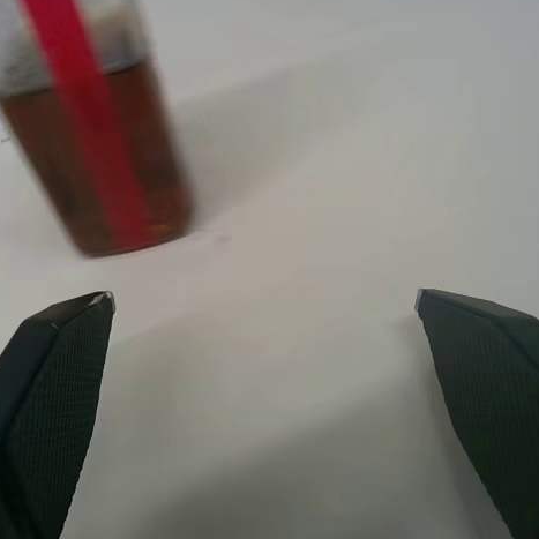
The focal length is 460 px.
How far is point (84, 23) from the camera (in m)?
0.112
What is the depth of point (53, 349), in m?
0.070
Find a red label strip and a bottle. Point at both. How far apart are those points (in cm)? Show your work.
Red label strip: pixel (82, 85), depth ≈ 12.0 cm
Bottle: pixel (59, 51), depth ≈ 11.4 cm
Gap in the image plane ≈ 0.8 cm
Depth gap = 12.0 - 11.4 = 0.6 cm
Distance = √(gap in the image plane² + depth gap²) = √(0.8² + 0.6²) = 1.0 cm
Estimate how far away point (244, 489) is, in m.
0.098
